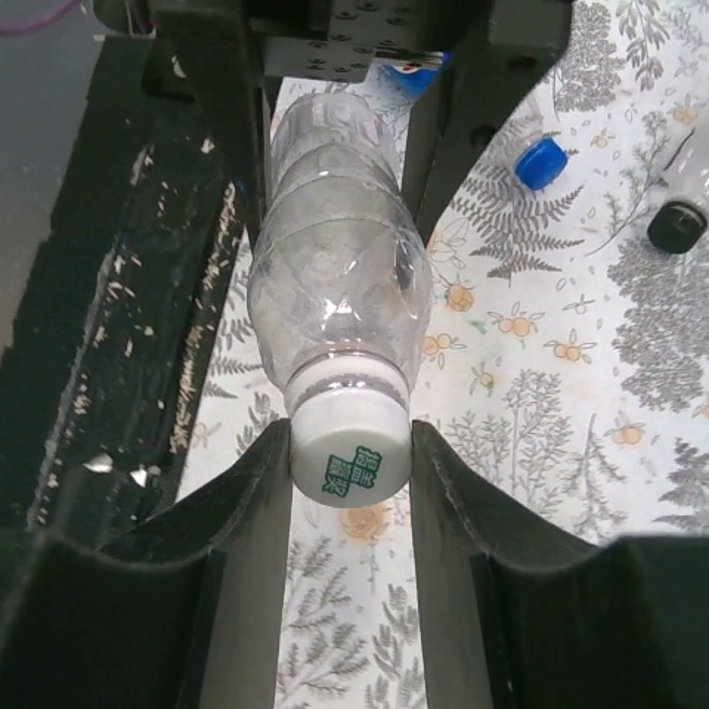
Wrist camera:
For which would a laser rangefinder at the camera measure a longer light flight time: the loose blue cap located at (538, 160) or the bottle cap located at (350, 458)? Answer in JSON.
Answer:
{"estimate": "the loose blue cap"}
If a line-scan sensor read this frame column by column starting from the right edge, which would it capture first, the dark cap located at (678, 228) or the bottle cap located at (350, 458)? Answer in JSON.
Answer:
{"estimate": "the dark cap"}
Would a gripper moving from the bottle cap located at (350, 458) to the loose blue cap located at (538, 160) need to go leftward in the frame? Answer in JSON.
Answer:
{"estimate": "no"}
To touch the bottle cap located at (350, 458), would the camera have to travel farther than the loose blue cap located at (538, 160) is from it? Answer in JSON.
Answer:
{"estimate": "no"}
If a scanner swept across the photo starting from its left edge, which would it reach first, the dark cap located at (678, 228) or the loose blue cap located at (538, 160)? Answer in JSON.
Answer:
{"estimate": "the loose blue cap"}
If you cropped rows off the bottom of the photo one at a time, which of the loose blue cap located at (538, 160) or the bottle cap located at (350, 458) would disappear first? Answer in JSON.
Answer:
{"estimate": "the bottle cap"}
